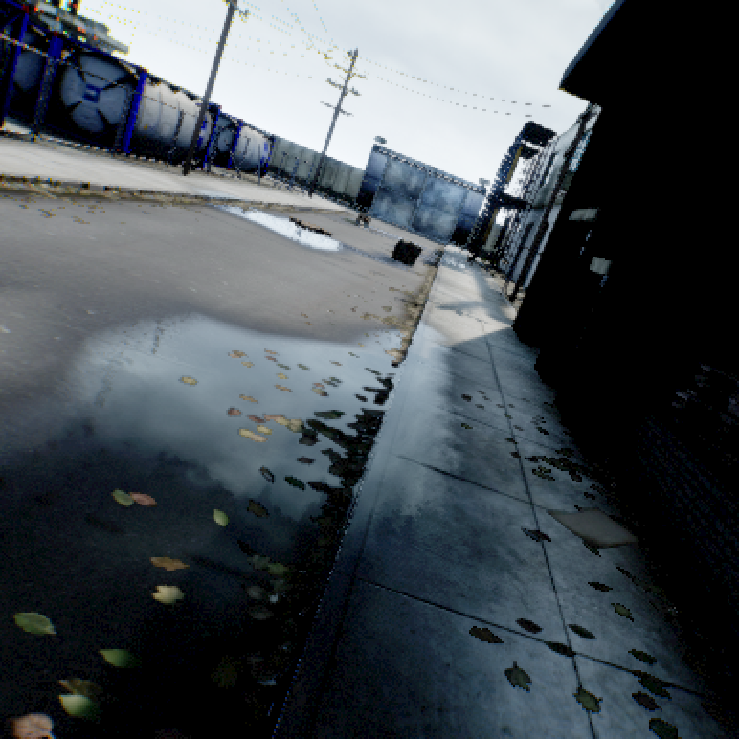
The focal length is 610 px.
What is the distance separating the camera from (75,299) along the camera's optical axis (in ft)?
23.5

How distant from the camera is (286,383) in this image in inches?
269

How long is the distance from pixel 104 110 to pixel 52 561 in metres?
22.7

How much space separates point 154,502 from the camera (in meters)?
4.02

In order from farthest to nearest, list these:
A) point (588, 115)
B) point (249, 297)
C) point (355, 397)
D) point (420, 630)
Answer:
point (588, 115)
point (249, 297)
point (355, 397)
point (420, 630)

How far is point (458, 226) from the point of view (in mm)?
58885

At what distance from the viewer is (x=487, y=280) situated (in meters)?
29.8

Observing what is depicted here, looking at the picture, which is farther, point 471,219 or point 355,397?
point 471,219

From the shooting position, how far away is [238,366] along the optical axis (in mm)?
6842

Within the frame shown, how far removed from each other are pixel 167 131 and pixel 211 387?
2199 centimetres

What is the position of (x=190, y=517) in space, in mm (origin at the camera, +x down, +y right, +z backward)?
(906, -1072, -3999)

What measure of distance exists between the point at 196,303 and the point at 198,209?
396 inches

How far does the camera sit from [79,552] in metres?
3.43

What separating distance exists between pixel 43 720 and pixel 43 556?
99 cm

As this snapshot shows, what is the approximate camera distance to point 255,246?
15.2 metres

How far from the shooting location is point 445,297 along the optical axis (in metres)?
17.2

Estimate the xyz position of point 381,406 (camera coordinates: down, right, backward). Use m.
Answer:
(0.42, 0.17, -7.14)

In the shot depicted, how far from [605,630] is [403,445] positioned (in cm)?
244

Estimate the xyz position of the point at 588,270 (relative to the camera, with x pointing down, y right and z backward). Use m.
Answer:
(-1.73, 3.82, -10.19)

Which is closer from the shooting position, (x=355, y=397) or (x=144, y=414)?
(x=144, y=414)

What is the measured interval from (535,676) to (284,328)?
6.51 meters

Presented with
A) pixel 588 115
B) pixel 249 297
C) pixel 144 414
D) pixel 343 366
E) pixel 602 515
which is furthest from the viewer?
pixel 588 115

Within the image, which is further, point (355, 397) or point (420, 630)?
point (355, 397)
